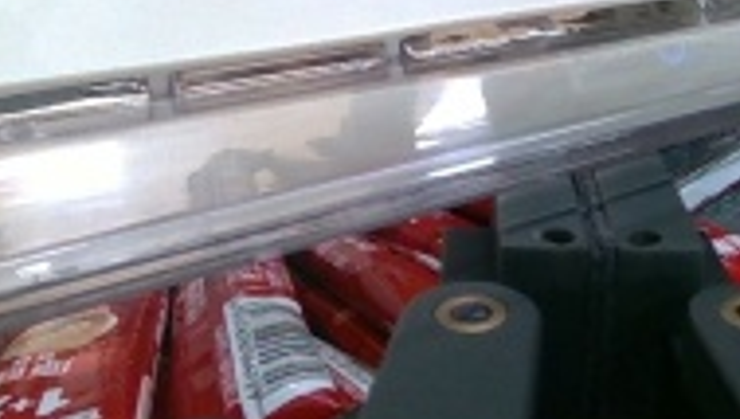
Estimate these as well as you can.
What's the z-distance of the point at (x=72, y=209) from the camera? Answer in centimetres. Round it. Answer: 9
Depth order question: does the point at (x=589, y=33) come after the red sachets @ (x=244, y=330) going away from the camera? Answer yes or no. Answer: yes
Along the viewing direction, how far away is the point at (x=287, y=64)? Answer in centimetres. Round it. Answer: 16
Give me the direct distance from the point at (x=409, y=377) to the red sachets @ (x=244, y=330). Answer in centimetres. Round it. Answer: 6
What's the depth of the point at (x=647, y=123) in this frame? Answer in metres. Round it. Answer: 0.10
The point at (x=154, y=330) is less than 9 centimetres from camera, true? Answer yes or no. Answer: no
